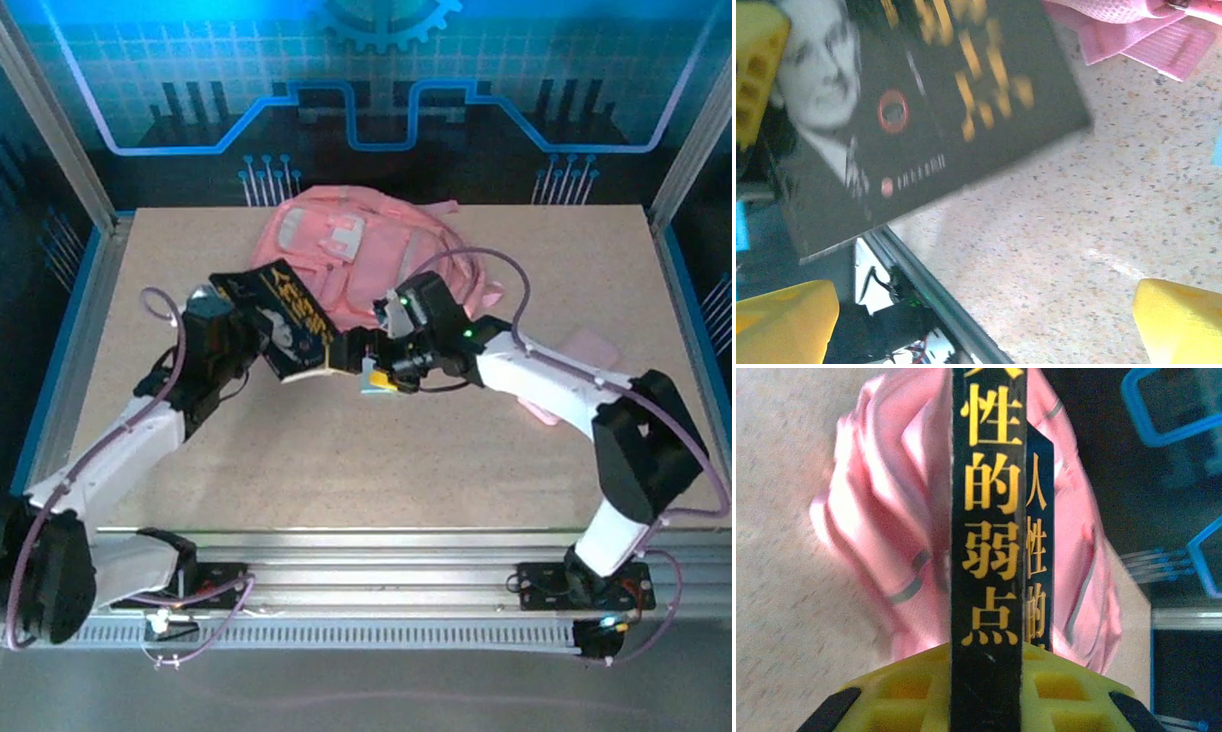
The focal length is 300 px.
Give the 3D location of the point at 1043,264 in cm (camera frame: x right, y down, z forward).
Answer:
(5.6, 6.9, 26.0)

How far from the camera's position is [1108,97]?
0.659 feet

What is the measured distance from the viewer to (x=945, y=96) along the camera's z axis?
114mm

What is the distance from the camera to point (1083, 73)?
0.699 feet

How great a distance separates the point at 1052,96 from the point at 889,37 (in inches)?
2.77

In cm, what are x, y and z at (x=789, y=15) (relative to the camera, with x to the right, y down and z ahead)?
(-8.7, -7.8, 13.5)

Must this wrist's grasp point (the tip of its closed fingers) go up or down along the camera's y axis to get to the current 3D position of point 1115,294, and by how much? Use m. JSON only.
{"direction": "down", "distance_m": 0.044}

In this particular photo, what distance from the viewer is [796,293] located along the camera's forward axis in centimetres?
8.0

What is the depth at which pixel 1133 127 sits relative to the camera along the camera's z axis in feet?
0.624

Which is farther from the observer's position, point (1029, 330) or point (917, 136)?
point (1029, 330)

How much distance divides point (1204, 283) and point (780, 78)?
250mm

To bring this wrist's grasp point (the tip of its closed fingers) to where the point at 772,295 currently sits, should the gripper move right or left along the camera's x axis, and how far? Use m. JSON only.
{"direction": "left", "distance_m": 0.058}

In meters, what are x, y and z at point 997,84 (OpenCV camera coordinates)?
(0.006, -0.037, 0.108)

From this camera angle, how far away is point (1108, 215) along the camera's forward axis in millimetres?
209

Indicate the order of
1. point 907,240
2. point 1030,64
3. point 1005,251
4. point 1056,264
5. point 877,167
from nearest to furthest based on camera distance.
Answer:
point 1030,64
point 877,167
point 1056,264
point 1005,251
point 907,240

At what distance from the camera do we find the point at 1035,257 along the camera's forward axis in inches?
10.46

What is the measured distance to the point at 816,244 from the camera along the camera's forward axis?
14.1 cm

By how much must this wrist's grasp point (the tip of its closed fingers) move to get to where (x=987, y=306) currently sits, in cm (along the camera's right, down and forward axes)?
(0.6, 10.0, 23.6)

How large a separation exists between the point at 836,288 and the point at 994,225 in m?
0.574

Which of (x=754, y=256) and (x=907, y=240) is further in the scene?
(x=754, y=256)

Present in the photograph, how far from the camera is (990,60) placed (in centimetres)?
10.8

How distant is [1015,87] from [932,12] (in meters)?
0.044

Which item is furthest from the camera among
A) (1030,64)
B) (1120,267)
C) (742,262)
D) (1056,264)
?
(742,262)

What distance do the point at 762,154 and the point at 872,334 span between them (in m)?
0.311

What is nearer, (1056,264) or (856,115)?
(856,115)

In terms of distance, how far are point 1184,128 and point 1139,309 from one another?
0.126m

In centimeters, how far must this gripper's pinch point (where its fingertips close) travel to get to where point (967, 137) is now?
5.7
